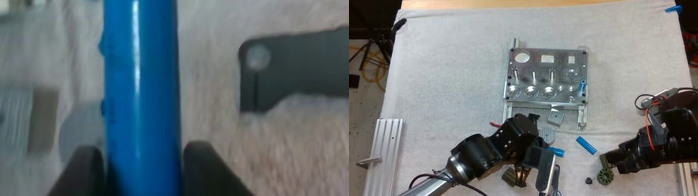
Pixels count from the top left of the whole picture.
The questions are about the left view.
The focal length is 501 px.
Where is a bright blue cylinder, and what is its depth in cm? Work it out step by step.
Position in the image: (139, 91)
Edges: (103, 100), (178, 98)
Span in pixels = sqrt((178 - 103)^2 + (100 - 98)^2) = 75 px
Physical span ≈ 1.5 cm
Distance = focal length * physical span / span in pixels = 501 * 1.5 / 75 = 10.0 cm
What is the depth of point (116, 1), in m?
0.099
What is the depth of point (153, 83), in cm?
9.6
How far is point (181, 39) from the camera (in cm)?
28.4
